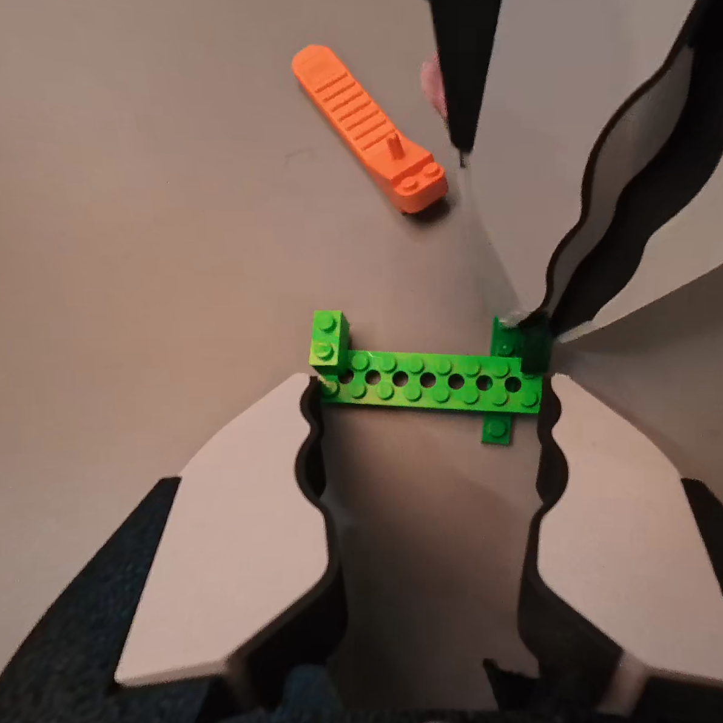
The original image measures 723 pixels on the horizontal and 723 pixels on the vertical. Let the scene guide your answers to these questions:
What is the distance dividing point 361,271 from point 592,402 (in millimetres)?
84

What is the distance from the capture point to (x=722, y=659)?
5.2 cm

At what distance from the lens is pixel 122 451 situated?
0.151 meters

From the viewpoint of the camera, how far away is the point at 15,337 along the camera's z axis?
0.549 feet

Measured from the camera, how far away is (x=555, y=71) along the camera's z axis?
76mm

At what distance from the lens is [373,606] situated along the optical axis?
0.127m

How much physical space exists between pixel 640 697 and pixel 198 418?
130 millimetres

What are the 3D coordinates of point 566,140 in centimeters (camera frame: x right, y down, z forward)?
(3.5, -3.7, 8.3)

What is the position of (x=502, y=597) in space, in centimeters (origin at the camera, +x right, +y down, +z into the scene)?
(3.9, 6.5, 12.3)

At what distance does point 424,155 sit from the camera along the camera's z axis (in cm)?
15.7

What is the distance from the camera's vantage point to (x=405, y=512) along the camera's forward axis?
13.4 centimetres

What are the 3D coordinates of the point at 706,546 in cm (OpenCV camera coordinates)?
(5.4, 2.9, 6.7)

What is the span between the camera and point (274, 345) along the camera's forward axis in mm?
156

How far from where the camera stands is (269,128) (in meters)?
0.182
